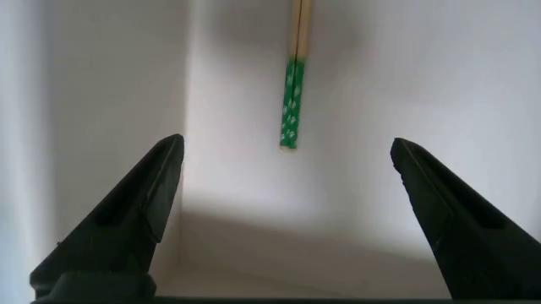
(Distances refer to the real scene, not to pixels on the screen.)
how far the spot at (270, 192) from the spot at (438, 130)
approximately 15.3 cm

The spot at (459, 72) — depth?
approximately 21.4 cm

Tell me how far into the scene the spot at (106, 181) sits, measured from the camera.
approximately 15.8 cm

How far into the scene is the spot at (438, 130), counting from the camera?
approximately 22.6 cm

How far off is the spot at (436, 121) from whoever took this picture?
approximately 22.5 cm

How far does the camera sit from the spot at (234, 207)?
approximately 27.2 cm

Report the depth value at the spot at (199, 71).
approximately 23.9 cm

